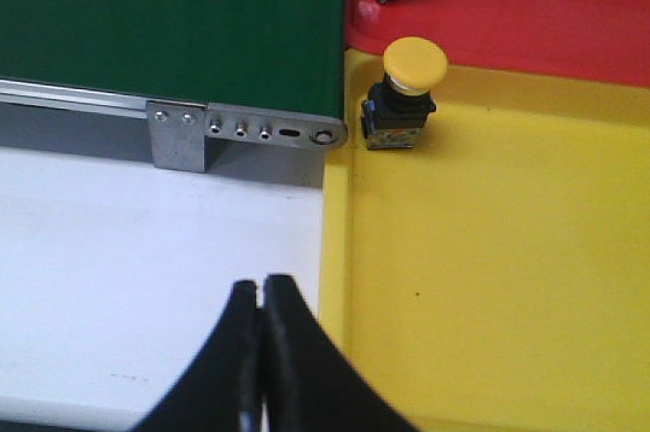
Tell me the distance from the camera to the yellow button.

34.4cm

How far should the jaws open to grab the yellow button?

3.6cm

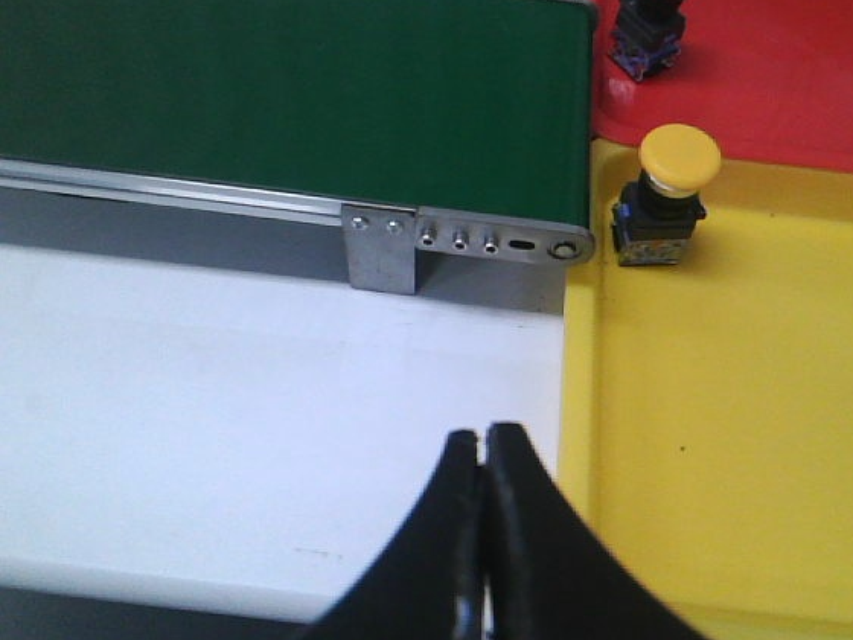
Tell me the distance from the camera to the yellow tray at (768, 442).

35.2cm

